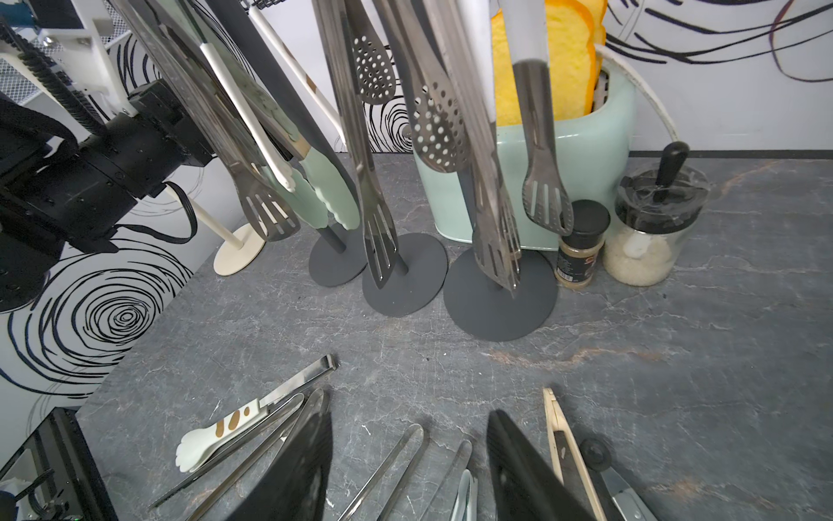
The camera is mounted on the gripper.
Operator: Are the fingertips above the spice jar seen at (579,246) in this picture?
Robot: No.
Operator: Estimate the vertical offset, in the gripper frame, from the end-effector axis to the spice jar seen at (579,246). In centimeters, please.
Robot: Go 2.8 centimeters down.
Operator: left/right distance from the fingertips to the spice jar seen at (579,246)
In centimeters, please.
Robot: About 16.4 centimeters to the right, I think.
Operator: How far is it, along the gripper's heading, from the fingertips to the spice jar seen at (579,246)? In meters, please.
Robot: Looks like 0.196 meters.
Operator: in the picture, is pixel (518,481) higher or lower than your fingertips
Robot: In the picture, pixel (518,481) appears lower than the fingertips.
